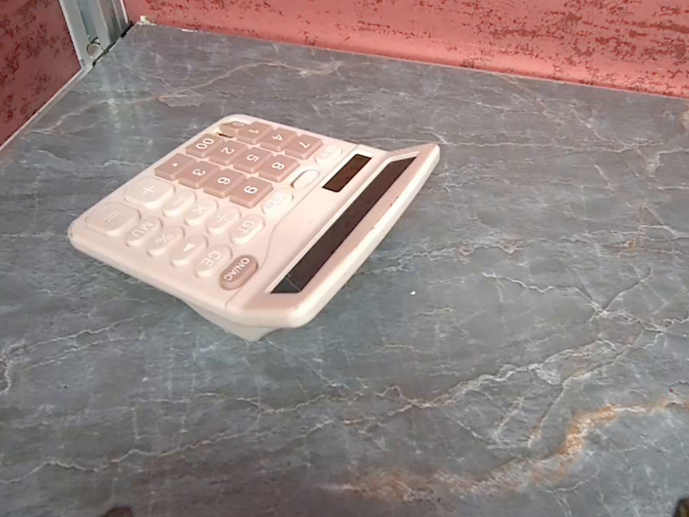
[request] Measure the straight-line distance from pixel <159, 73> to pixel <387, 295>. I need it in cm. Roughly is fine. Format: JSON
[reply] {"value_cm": 23}
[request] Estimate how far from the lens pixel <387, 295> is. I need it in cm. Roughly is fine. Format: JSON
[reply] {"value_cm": 25}
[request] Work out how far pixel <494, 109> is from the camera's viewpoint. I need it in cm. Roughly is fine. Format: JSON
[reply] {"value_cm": 36}
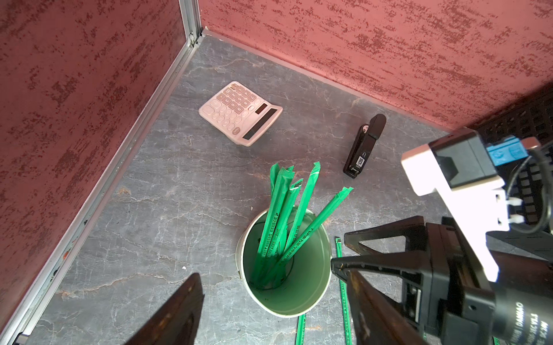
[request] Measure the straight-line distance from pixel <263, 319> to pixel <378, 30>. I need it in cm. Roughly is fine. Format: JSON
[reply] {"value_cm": 58}
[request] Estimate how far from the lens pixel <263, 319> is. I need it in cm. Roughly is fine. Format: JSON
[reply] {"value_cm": 32}
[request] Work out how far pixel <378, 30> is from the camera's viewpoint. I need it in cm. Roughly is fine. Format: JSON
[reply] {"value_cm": 43}
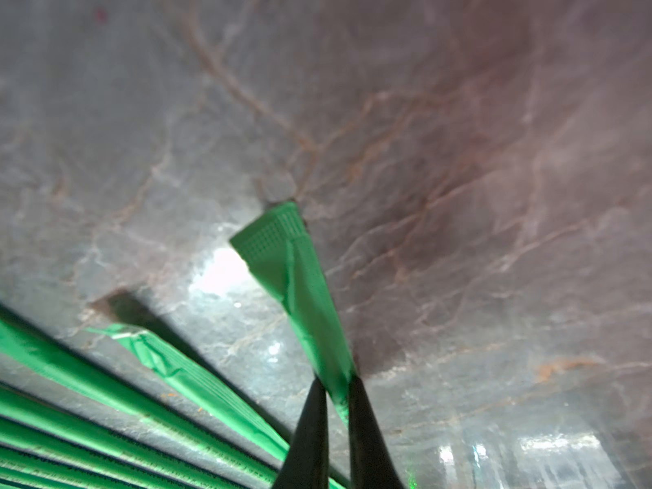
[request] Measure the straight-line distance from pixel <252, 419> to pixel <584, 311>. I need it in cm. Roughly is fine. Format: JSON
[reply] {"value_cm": 12}
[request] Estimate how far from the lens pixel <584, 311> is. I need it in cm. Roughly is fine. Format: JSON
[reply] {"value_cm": 7}
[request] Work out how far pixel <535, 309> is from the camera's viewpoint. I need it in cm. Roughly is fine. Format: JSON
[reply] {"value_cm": 7}
